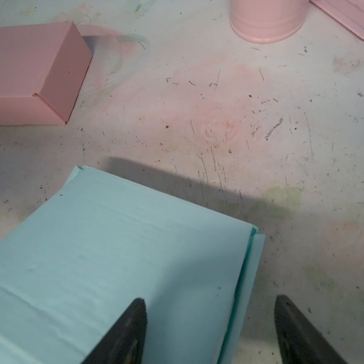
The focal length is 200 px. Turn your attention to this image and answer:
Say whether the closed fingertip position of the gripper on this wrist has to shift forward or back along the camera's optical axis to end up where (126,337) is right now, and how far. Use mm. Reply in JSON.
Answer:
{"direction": "back", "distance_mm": 19}

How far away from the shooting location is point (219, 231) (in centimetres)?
12.4

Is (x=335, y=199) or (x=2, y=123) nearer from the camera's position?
(x=335, y=199)

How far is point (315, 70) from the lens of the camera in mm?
210

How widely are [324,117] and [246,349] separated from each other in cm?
20.4

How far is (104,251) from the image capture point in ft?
0.413

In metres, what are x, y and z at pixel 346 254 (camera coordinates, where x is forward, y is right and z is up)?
(0.144, 0.130, -0.053)

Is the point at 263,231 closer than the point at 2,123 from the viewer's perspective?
Yes

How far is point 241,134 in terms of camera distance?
20.4 cm

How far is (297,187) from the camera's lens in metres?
0.172

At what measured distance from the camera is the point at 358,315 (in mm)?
129

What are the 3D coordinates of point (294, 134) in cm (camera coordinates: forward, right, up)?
(19.0, 11.2, 4.4)

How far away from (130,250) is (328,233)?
152 millimetres

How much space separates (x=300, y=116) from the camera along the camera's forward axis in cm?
19.6

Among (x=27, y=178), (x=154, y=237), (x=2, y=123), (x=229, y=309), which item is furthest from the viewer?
(x=2, y=123)

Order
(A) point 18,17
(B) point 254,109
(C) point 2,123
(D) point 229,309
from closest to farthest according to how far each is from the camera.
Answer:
(D) point 229,309 → (B) point 254,109 → (C) point 2,123 → (A) point 18,17

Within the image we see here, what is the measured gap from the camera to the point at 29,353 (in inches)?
3.89

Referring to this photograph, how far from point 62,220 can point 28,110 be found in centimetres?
17.0

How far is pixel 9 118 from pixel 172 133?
0.198 metres

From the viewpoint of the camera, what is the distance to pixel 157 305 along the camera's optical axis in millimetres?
103

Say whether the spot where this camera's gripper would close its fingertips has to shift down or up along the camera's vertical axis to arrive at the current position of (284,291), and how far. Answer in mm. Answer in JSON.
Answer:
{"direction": "down", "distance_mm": 25}

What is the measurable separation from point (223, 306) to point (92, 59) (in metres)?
0.323

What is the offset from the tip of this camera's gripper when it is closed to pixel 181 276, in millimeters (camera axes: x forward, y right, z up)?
(19, -11, 6)

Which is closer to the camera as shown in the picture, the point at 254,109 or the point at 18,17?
the point at 254,109

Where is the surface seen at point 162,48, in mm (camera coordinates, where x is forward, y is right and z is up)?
(277, -22, 161)

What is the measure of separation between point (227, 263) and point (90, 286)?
7.5cm

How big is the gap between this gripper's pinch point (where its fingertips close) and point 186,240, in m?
0.039
